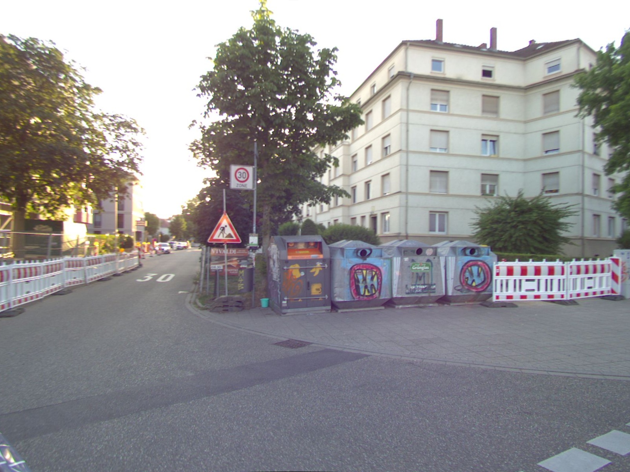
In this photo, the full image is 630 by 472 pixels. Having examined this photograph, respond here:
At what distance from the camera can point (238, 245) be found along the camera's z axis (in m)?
9.85

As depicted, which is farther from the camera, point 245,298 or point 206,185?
point 206,185

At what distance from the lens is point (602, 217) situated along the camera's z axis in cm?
3124

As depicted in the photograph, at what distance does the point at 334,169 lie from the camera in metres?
12.6

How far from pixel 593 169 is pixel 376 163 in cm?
1584

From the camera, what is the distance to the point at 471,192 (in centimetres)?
3061

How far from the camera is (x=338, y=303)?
9.00 m

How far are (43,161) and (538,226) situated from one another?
21.8m

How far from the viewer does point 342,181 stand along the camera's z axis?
39.5 m

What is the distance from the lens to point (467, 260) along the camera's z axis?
33.3 ft

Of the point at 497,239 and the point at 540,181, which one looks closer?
the point at 497,239

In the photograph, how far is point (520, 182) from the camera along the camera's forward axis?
3176cm

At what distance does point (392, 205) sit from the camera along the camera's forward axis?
3003 cm

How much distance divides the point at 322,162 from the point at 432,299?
521cm

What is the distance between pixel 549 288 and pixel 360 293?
757 centimetres

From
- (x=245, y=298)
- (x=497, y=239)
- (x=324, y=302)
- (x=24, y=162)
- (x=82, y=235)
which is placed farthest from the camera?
(x=82, y=235)

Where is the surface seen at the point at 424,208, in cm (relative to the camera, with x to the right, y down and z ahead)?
(808, -198, 2953)

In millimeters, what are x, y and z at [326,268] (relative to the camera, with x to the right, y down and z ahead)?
(252, 733, 9087)

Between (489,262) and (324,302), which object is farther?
(489,262)

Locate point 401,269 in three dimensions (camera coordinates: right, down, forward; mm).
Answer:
(2084, 788, 9595)

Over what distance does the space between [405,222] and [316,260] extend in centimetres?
2114

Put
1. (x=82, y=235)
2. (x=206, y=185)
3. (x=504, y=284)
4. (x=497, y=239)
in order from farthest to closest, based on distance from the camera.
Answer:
(x=82, y=235)
(x=206, y=185)
(x=497, y=239)
(x=504, y=284)

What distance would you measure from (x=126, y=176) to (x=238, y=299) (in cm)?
1078
